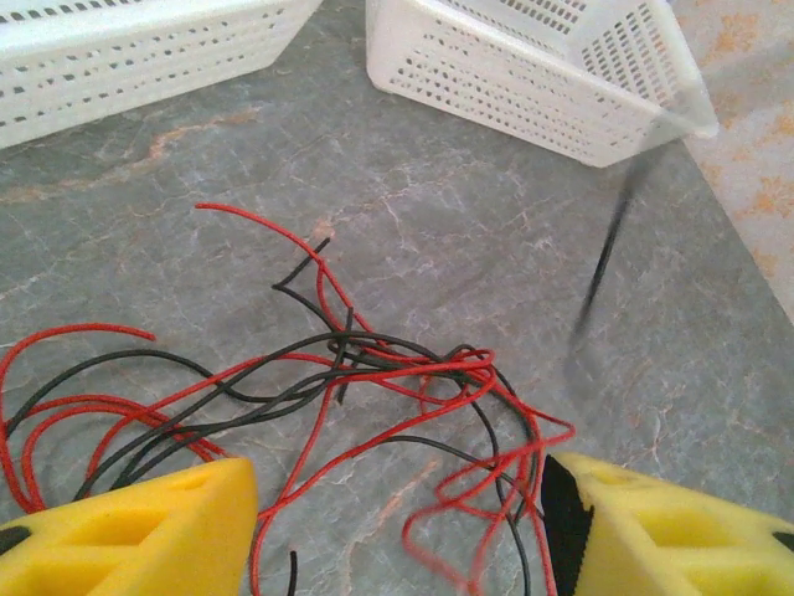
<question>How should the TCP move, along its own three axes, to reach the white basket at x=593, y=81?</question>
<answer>right 147 mm; up 61 mm; forward 335 mm</answer>
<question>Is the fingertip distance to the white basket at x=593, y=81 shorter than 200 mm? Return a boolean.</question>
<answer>false</answer>
